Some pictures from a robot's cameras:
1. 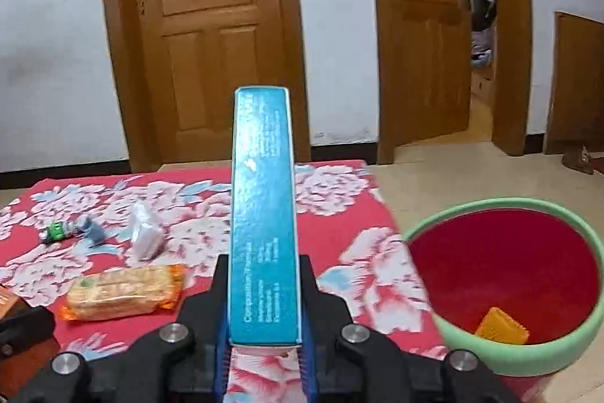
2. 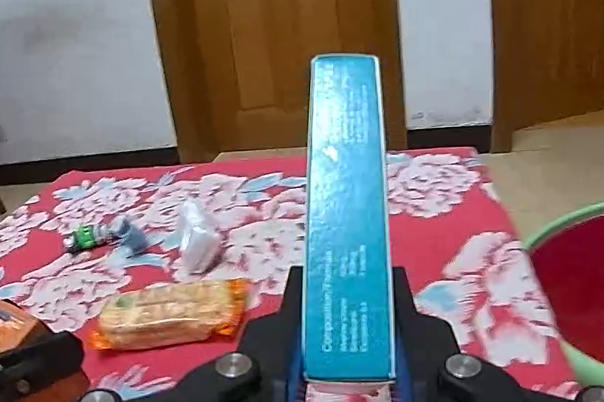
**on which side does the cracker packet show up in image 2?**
left

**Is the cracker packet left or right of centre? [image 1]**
left

